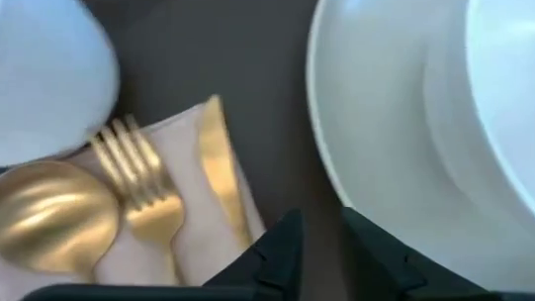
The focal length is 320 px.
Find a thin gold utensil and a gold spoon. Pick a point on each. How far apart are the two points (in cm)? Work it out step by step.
Thin gold utensil: pixel (129, 157), depth ≈ 15.7 cm
Gold spoon: pixel (49, 206), depth ≈ 13.8 cm
Offset across the image ≈ 3.3 cm
Depth offset = 15.7 - 13.8 = 1.9 cm
Distance = √(offset across the image² + depth offset²) = √(3.3² + 1.9²) = 3.8 cm
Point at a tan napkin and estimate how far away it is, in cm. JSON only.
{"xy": [208, 249], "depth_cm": 15.8}
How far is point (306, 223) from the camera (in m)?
0.168
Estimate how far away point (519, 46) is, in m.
0.160
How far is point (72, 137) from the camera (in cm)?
13.5
